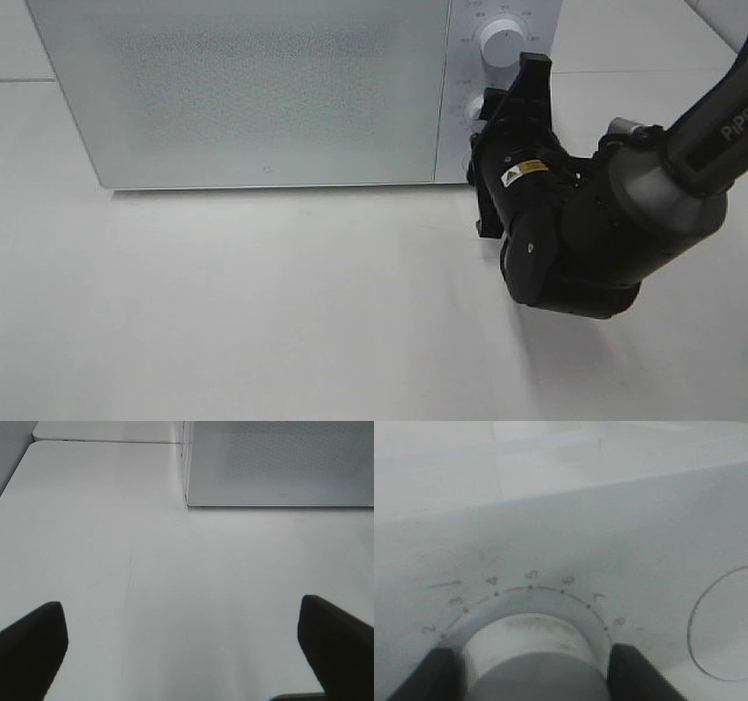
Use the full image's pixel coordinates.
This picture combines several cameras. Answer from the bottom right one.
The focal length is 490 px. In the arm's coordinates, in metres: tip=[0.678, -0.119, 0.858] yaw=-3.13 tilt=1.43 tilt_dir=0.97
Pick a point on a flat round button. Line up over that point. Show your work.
Flat round button: at (744, 621)
Where the gripper would land: (528, 686)
Offset right in the picture ≈ -0.003 m
Offset up in the picture ≈ -0.010 m, ignoring height (the point only appears above the landing spot because of the viewpoint)
Picture right, in the arm's axes = (cos(yaw), sin(yaw)) = (cos(-3.13), sin(-3.13)) = (-1.000, -0.012)
Picture up, in the arm's axes = (-sin(yaw), cos(yaw)) = (0.012, -1.000)
Move = offset right * picture right + offset up * picture up = -0.003 * (-1.000, -0.012) + (-0.010) * (0.012, -1.000) = (0.003, 0.010) m
Goal = tip + move = (0.678, -0.119) + (0.003, 0.010) = (0.681, -0.109) m
Length of the move = sqrt(0.003^2 + 0.010^2) = 0.010 m
Lined up to begin with (within 0.02 m)? 0.010 < 0.02, so yes
